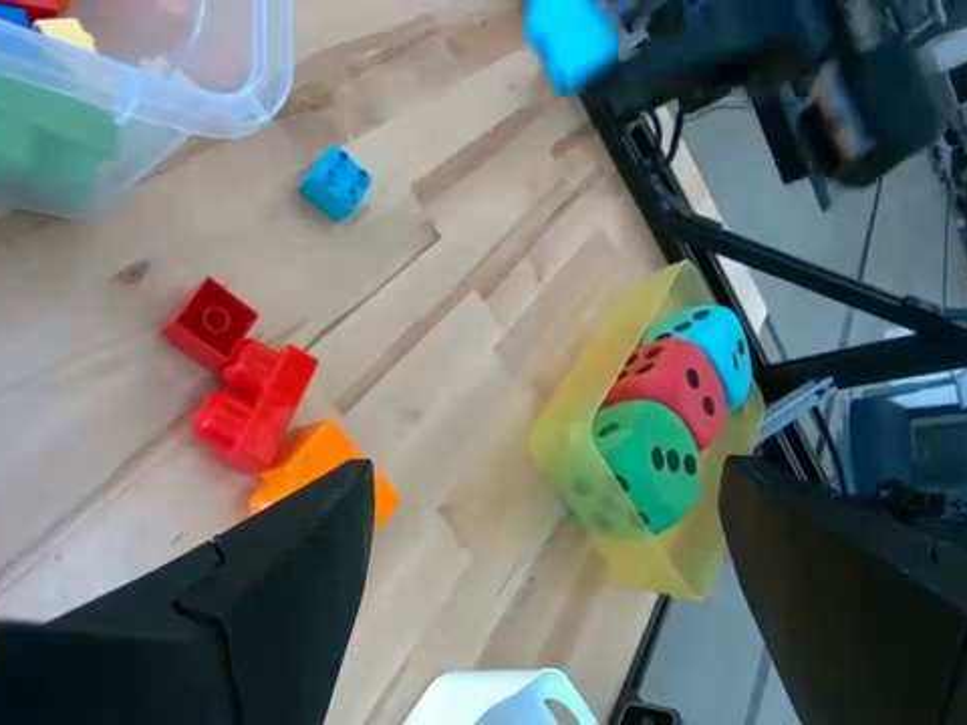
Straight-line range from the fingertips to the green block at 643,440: fifteen inches.
